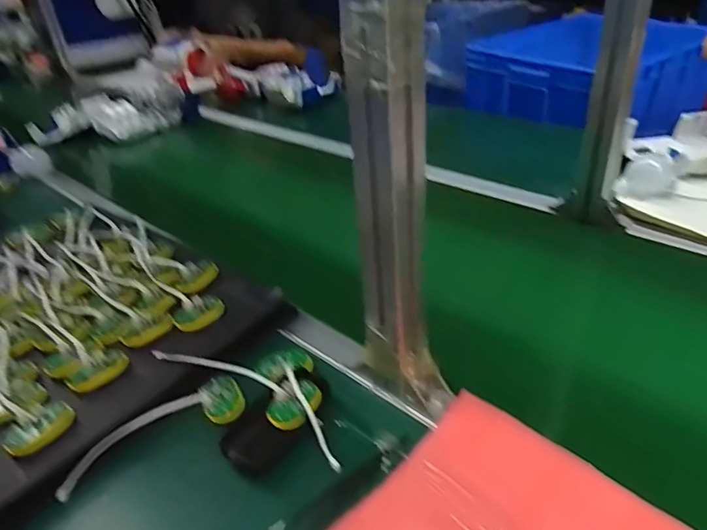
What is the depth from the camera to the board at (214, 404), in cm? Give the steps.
Opposite edges: (55, 491), (244, 396)
Physical size parallel to the image plane ≈ 19.2 cm
Apparent size = √((244 − 55)² + (491 − 396)²) = 212 px
Focal length ≈ 520 px
Depth = focal length × physical size ÷ apparent size = 520 × 19.2 ÷ 212 = 47.1 cm
